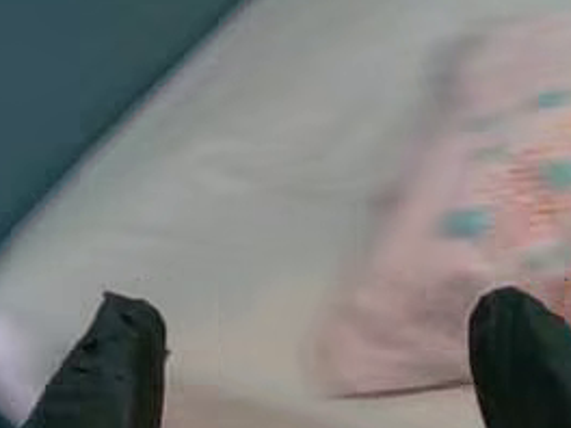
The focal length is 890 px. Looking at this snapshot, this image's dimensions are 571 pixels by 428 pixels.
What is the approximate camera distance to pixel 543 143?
620 mm

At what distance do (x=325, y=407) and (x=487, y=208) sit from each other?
0.193 meters

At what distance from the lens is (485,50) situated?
0.790 m

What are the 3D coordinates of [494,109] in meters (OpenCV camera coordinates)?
(0.153, -0.077, 0.669)

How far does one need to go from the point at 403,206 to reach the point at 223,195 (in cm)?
27.2

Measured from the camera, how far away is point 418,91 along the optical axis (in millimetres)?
1004

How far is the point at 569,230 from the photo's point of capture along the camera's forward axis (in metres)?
0.573

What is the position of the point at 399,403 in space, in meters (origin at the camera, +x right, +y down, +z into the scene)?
(0.082, 0.139, 0.652)

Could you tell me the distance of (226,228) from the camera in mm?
858

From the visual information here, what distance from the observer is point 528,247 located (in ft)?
1.914

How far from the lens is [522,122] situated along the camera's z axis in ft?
2.103

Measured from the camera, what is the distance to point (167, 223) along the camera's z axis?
2.884 feet

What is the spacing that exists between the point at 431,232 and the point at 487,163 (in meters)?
0.063

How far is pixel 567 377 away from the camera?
0.280 ft

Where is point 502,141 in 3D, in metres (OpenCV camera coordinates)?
(0.152, -0.050, 0.639)
